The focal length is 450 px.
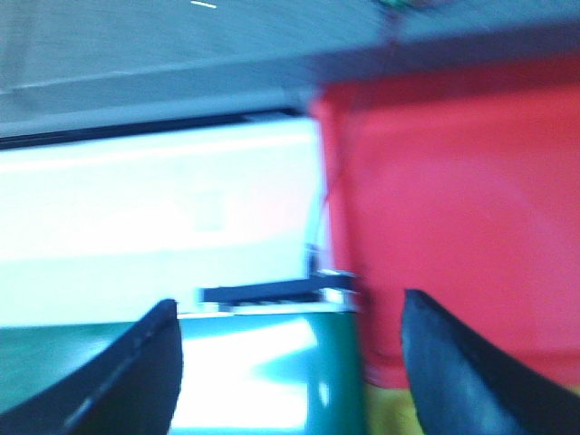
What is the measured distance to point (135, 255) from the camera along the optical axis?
40.1 cm

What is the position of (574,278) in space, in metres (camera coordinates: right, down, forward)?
(0.218, 0.054, 0.342)

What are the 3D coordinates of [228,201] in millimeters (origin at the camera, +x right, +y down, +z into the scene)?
(-53, -5, 408)

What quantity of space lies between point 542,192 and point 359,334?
7.98 inches

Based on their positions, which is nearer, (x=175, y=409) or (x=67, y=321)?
(x=175, y=409)

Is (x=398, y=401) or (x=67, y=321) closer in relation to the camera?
(x=398, y=401)

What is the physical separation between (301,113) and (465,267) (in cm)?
20.5

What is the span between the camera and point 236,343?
286 millimetres

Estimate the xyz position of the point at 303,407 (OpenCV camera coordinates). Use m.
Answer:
(0.010, 0.119, 0.268)

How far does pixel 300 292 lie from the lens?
29.8 centimetres

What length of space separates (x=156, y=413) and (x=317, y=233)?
29.4 centimetres

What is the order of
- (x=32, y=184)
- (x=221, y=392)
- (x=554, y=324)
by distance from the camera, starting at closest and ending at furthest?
1. (x=221, y=392)
2. (x=554, y=324)
3. (x=32, y=184)

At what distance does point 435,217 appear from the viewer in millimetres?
374

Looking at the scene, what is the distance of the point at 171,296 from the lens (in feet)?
1.249

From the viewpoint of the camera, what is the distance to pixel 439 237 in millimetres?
368

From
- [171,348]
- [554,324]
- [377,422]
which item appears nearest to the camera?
[171,348]

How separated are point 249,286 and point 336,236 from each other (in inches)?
3.20

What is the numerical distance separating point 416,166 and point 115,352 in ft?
1.133

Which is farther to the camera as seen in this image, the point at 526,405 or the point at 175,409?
the point at 175,409

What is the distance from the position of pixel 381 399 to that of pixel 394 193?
16.6 centimetres

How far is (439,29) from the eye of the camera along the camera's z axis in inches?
13.02

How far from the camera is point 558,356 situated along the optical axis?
302 mm

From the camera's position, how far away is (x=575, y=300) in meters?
0.336
